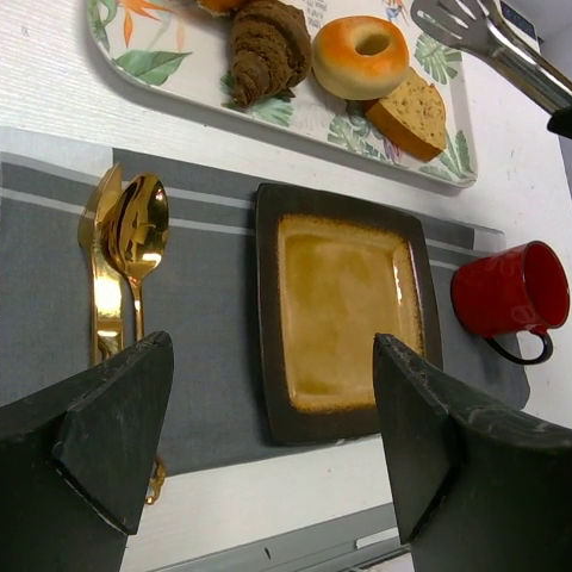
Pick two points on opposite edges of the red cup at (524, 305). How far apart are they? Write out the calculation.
Real span: about 11.1 cm
Edges: (463, 326), (569, 291)
Span in the image = sqrt((569 - 463)^2 + (326 - 291)^2) = 112 px
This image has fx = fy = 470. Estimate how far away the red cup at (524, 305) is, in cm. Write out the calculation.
Depth = focal length * real span / span in the image = 470 * 11.1 / 112 = 46.6 cm
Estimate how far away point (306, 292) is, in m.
0.38
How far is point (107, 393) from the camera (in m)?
0.10
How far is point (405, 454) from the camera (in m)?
0.11
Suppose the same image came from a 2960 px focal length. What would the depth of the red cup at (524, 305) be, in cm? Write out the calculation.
Depth = focal length * real span / span in the image = 2960 * 11.1 / 112 = 293.4 cm
